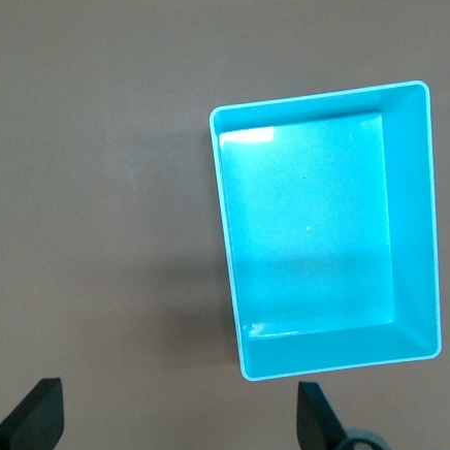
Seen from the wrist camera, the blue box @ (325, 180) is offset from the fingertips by 172 mm right.
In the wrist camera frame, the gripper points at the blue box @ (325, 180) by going up.
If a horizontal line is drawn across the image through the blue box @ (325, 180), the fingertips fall below it.
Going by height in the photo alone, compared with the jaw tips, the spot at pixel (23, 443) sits lower.
